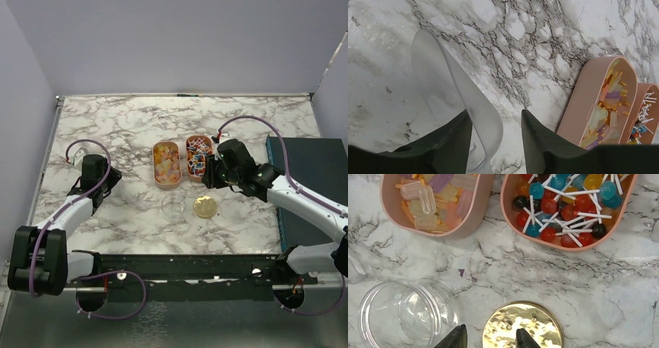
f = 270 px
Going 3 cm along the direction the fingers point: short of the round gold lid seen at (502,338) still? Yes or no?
yes
